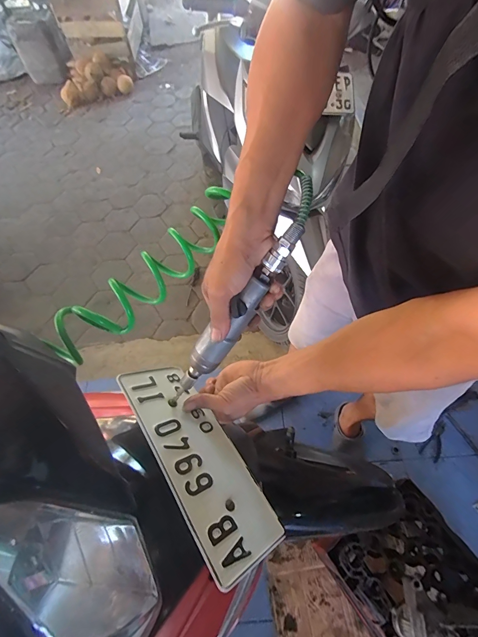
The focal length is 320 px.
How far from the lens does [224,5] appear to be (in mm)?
821

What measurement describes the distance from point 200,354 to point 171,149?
2.312 m

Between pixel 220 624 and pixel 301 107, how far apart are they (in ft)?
1.882

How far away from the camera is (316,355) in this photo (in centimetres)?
40.1

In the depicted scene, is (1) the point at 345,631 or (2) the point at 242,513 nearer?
(2) the point at 242,513

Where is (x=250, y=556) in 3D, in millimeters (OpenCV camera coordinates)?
(13, 256, 353)

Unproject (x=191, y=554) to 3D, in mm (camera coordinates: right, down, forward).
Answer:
(-56, 278, 384)

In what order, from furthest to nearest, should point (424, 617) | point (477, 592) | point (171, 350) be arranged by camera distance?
point (171, 350) > point (477, 592) > point (424, 617)

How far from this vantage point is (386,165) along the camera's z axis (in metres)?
0.254

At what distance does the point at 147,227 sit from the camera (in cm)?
196.7

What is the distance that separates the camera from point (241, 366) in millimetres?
484

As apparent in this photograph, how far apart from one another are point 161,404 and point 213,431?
0.263 feet

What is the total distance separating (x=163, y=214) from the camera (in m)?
1.996

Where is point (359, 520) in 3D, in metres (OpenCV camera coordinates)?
(0.232, 0.388, 0.631)

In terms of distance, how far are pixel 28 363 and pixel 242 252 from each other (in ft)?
0.698

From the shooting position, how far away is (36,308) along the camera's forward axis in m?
1.700

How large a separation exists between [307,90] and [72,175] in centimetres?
249.8

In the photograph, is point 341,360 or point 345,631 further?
point 345,631

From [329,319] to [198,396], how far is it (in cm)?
42.3

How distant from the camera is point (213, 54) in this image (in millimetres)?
1434

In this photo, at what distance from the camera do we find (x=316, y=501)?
26.08 inches

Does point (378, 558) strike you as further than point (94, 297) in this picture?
No

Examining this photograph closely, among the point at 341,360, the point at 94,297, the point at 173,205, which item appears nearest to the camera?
the point at 341,360
